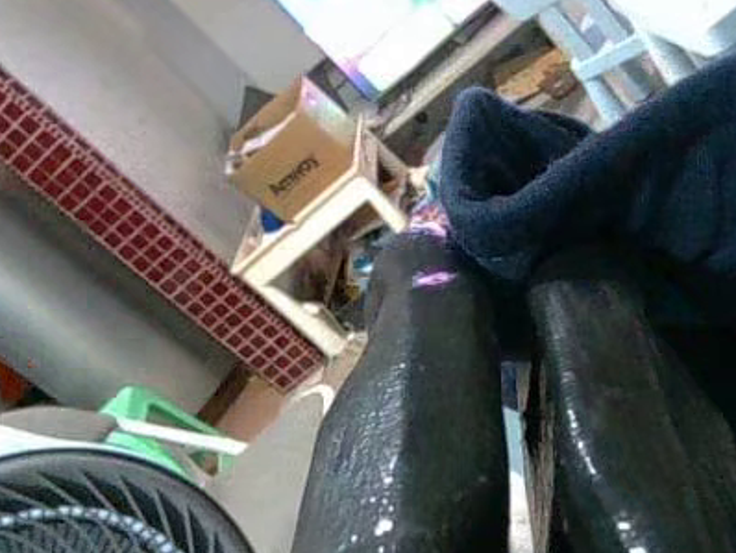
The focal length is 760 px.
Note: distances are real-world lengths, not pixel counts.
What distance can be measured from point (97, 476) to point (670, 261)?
420mm

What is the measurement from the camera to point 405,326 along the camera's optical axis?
0.238ft

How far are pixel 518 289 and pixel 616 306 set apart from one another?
0.039 ft

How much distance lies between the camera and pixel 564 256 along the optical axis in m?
0.078

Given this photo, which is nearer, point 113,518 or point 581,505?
point 581,505

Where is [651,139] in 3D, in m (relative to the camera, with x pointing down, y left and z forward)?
(-0.015, -0.031, 0.077)

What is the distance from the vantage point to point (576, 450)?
0.061m

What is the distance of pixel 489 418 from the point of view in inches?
2.49

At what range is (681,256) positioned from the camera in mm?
83

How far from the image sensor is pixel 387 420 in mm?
64

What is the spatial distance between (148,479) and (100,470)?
28mm

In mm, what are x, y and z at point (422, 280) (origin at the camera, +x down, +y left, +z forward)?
(0, -6, 78)

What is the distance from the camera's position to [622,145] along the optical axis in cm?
7.7

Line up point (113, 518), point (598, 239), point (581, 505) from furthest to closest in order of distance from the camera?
point (113, 518) → point (598, 239) → point (581, 505)

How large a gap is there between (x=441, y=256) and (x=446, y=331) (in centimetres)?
1.3

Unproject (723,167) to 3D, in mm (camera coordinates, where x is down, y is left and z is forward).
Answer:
(-12, -40, 79)

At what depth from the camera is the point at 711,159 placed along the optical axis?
0.260 feet

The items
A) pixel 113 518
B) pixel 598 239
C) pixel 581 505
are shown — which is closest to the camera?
pixel 581 505

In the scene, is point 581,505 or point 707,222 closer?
point 581,505

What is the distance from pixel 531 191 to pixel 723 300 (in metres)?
0.030

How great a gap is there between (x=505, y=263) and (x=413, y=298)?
0.011m

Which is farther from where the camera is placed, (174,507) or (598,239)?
(174,507)

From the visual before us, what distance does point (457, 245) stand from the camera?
8.3 cm
